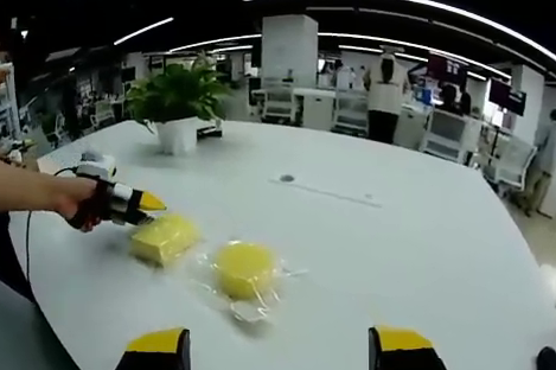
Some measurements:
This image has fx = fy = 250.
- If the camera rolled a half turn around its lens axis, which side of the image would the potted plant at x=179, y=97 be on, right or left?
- right
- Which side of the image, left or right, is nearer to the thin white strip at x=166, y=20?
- left
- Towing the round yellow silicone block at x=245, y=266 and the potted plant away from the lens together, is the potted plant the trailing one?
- no
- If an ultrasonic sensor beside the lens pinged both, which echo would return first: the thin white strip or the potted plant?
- the potted plant
